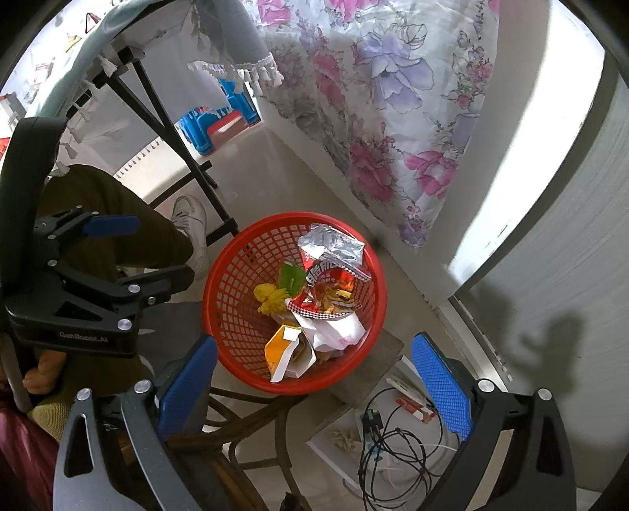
[request] Quick one: depth of the floral cloth at 392,87? Round it.
[reply] 17 centimetres
[request] depth from camera for the orange carton at 287,349
Round it.
[reply] 25 centimetres
[request] Of the two, the surface at 243,317 and the surface at 290,359, which one is farther back?
[reply] the surface at 243,317
[request] If you measured straight from the floral cloth at 392,87 to the orange carton at 287,349 with a ruler, what would you get? Round it.
[reply] 29 centimetres
[request] Determine whether the surface at 471,141 is positioned at a distance of less than 50 centimetres from the camera. Write 1 for yes and 0 for no.
[reply] 1
[request] the camera and the surface at 422,120 less than 34 centimetres apart? Write 1 for yes and 0 for no.
[reply] 1
[request] farther from camera: the surface at 166,330 or the surface at 521,315?
[reply] the surface at 521,315
[request] What is the distance between the surface at 166,330 and the surface at 243,317, measured point to point? Round it.
[reply] 11 centimetres
